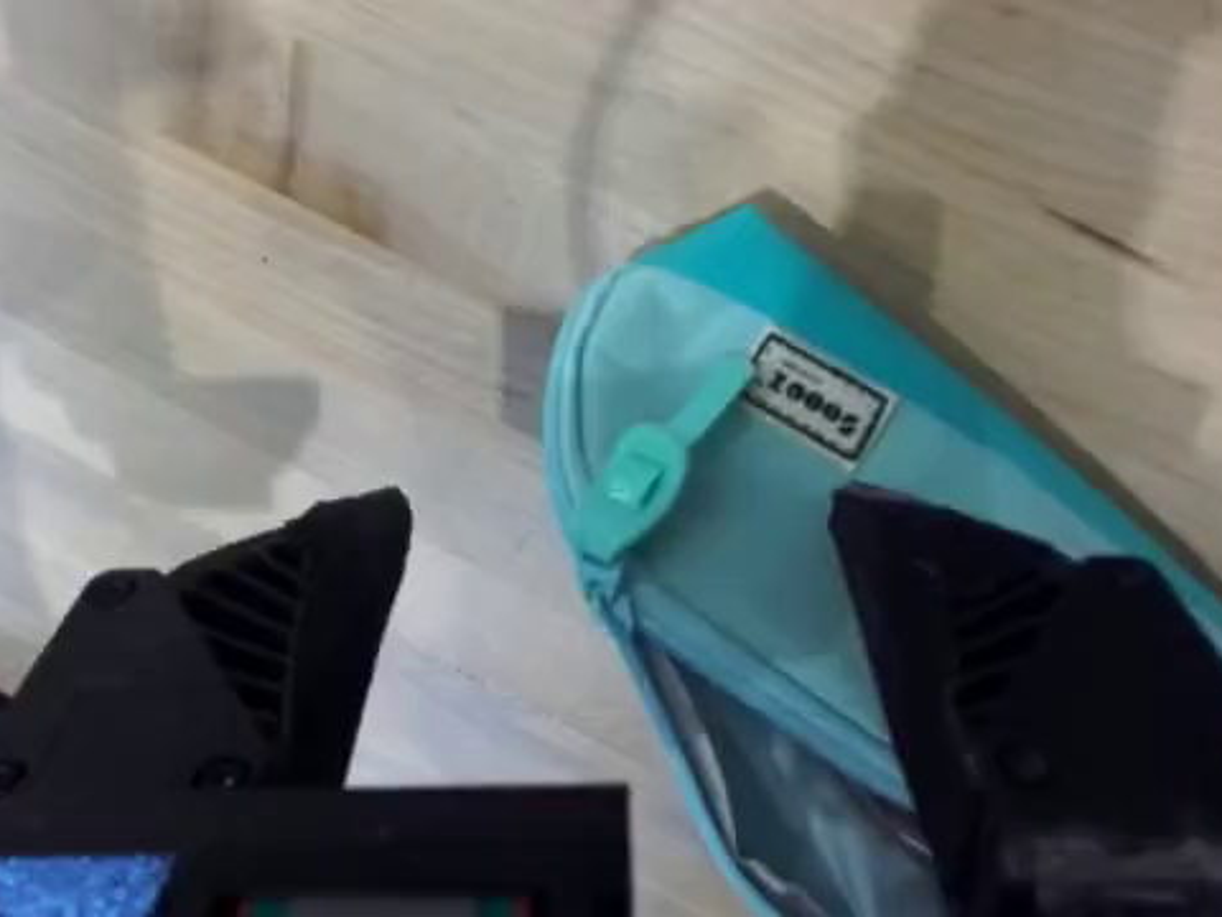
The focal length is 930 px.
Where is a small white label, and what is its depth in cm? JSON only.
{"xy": [826, 406], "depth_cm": 20.7}
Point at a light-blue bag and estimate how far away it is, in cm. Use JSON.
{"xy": [747, 393], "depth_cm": 20.7}
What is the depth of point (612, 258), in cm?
26.2
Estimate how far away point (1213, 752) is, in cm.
9.3
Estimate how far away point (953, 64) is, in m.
0.219
